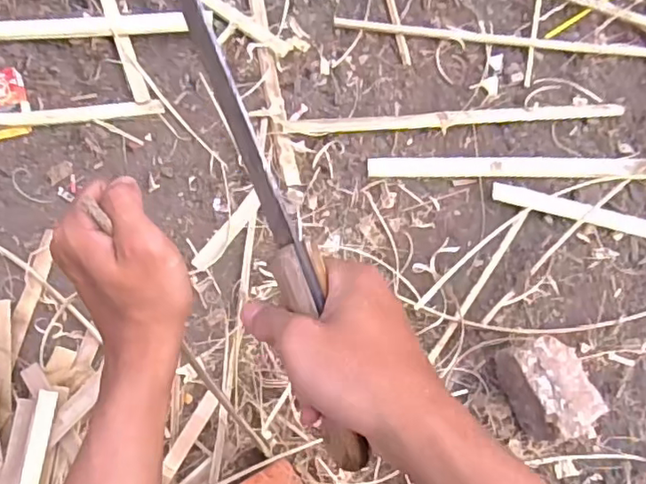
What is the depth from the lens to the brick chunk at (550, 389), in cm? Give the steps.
Edge pixels: (525, 341), (575, 441)
Actual size parallel to the image plane: about 14.2 cm
Size in the image = sqrt((575 - 525)^2 + (441 - 341)^2) = 112 px
Focal length: about 580 px
Depth = focal length * actual size / size in the image = 580 * 14.2 / 112 = 73.5 cm
